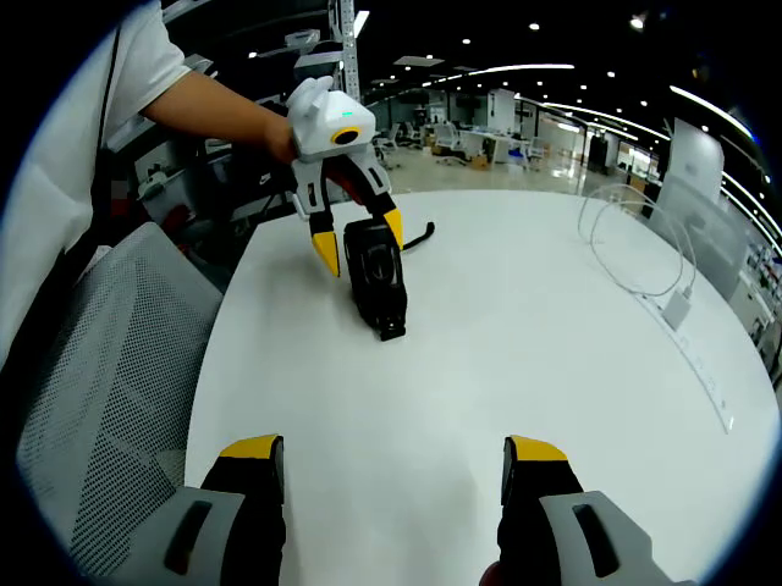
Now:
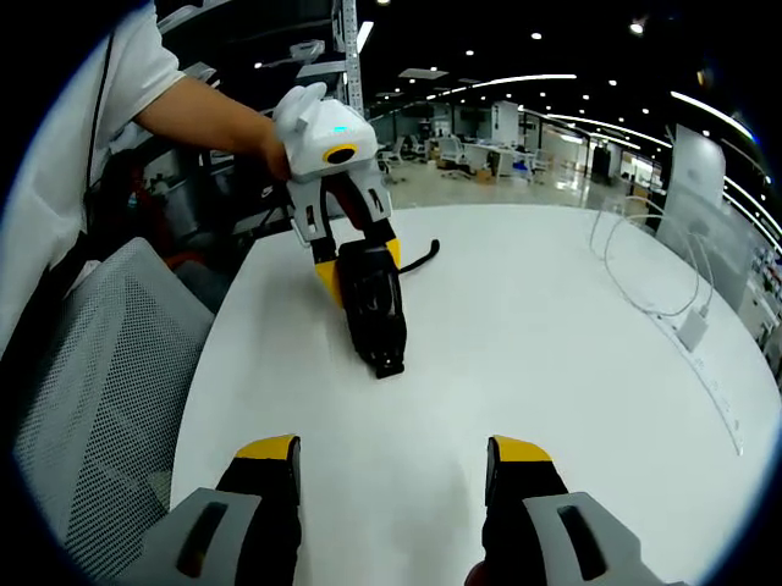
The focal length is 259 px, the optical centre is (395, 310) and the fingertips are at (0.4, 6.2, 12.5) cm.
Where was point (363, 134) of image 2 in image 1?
[366, 119]
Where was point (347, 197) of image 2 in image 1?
[347, 177]
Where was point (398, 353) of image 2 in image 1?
[400, 317]
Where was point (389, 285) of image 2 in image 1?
[391, 256]
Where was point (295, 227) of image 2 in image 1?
[297, 203]
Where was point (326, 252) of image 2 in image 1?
[326, 225]
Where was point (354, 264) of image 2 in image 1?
[359, 241]
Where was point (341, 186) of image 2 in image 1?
[341, 168]
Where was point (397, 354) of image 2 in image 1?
[399, 318]
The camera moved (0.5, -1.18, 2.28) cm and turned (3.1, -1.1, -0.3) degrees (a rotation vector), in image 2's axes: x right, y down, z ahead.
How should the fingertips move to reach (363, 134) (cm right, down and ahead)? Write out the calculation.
In image 1: (366, 119)
Lens distortion: too large to triangulate
Depth ≈ 16.6 cm
Right of the camera ≈ -2.5 cm
Down from the camera ≈ -13.6 cm
Offset = (right, down, depth) - fingertips = (-2.5, -13.6, 16.6) - (0.4, 6.2, 12.5) = (-2.9, -19.8, 4.1) cm
Would the fingertips close on that exact spot? no
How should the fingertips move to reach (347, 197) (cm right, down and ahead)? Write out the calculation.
In image 1: (347, 177)
Lens distortion: too large to triangulate
Depth ≈ 24.3 cm
Right of the camera ≈ -4.9 cm
Down from the camera ≈ -11.6 cm
Offset = (right, down, depth) - fingertips = (-4.9, -11.6, 24.3) - (0.4, 6.2, 12.5) = (-5.3, -17.8, 11.8) cm
Would the fingertips close on that exact spot? no
